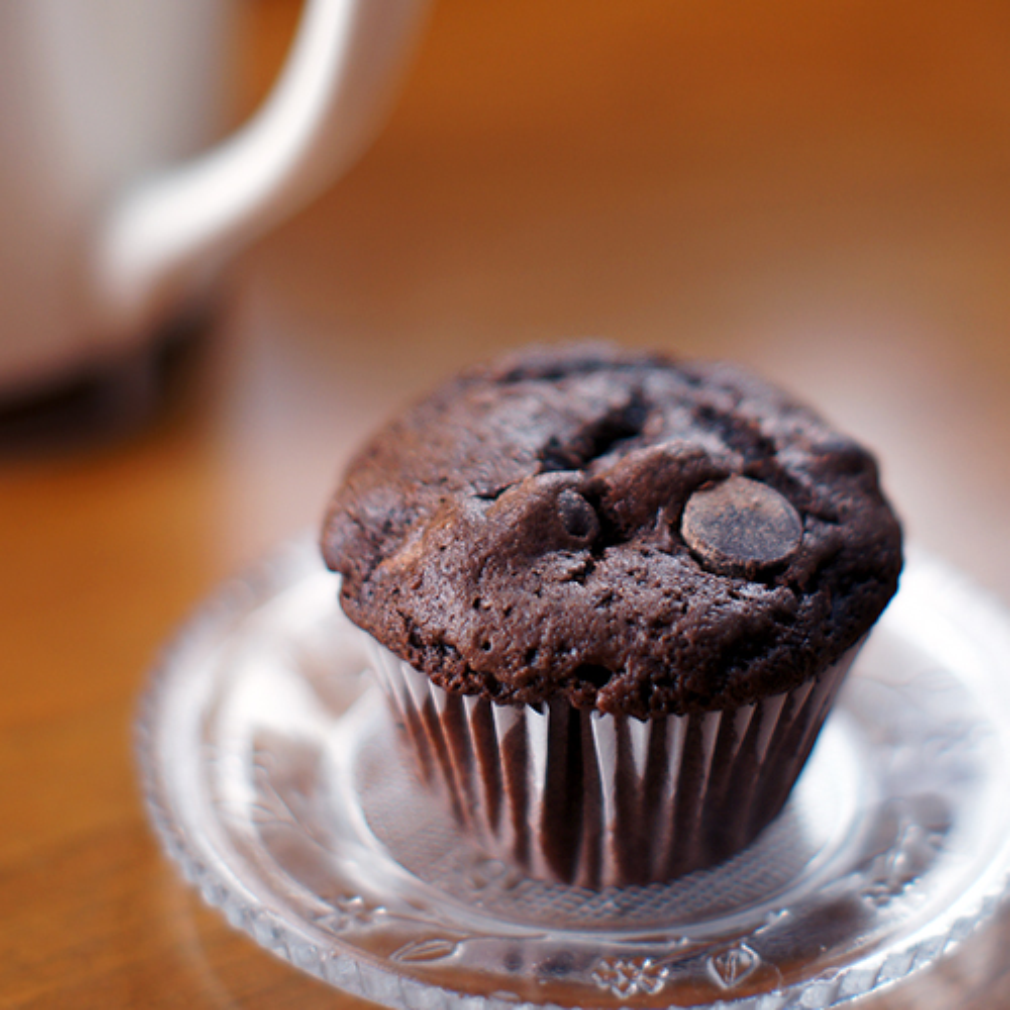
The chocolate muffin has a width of seven centimetres.
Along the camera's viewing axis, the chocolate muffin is twenty-three centimetres out.
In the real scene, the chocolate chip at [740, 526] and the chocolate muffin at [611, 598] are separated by two centimetres, point to point.
